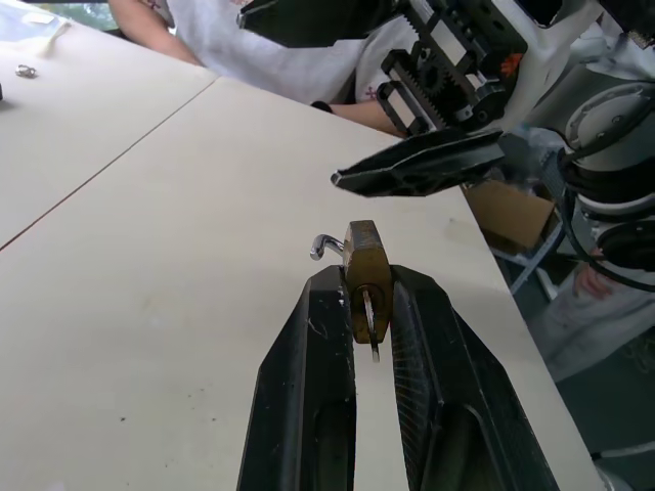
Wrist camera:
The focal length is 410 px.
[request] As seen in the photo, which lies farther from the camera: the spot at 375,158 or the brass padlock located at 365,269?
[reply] spot at 375,158
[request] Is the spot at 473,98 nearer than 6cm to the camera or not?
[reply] No.
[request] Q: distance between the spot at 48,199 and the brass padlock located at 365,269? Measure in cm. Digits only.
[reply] 25.8
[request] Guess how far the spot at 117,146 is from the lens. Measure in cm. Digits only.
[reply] 33.6
